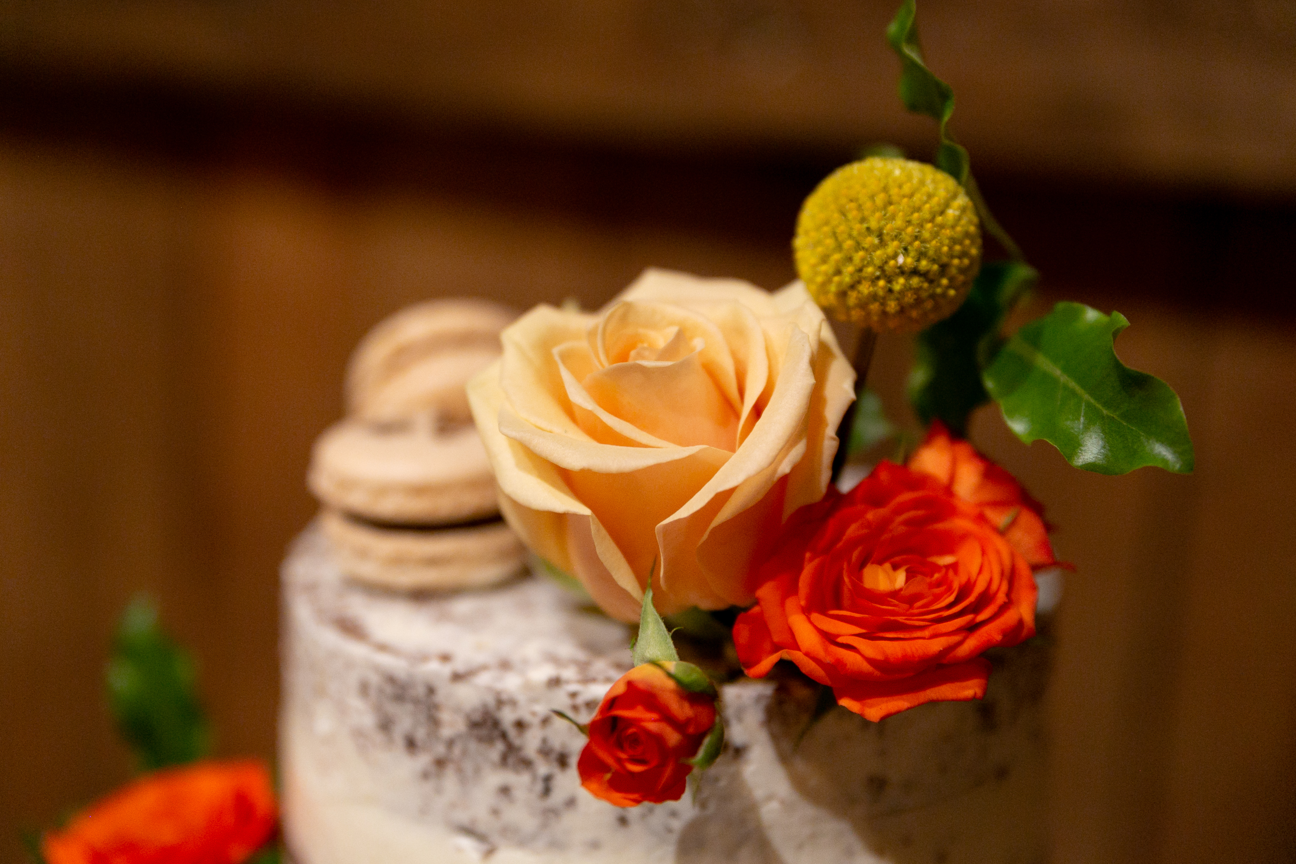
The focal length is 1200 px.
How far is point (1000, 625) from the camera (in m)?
0.20
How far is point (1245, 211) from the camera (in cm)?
38.1
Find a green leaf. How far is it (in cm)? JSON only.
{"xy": [1086, 394], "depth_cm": 21.5}
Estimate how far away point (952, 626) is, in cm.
19.5
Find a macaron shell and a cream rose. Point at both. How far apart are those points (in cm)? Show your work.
Macaron shell: pixel (424, 553), depth ≈ 27.3 cm
Cream rose: pixel (662, 433), depth ≈ 21.8 cm
Gap in the image plane ≈ 6.0 cm
Depth gap = 27.3 − 21.8 = 5.5 cm
Distance = √(gap in the image plane² + depth gap²) = √(6.0² + 5.5²) = 8.1 cm
